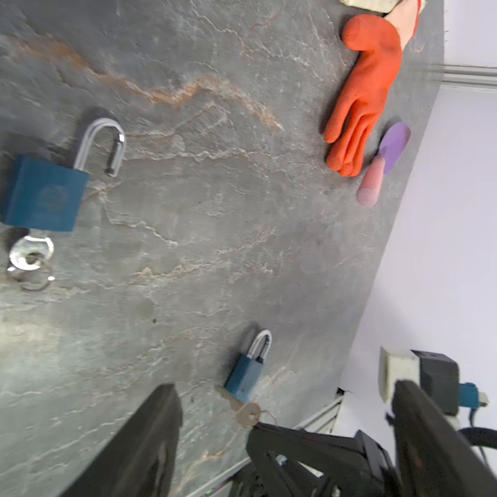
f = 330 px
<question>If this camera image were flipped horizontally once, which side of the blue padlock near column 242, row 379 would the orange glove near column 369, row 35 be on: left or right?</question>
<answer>Left</answer>
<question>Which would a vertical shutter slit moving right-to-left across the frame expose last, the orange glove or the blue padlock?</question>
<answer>The blue padlock</answer>
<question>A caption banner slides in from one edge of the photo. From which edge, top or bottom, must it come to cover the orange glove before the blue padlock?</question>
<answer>Top</answer>
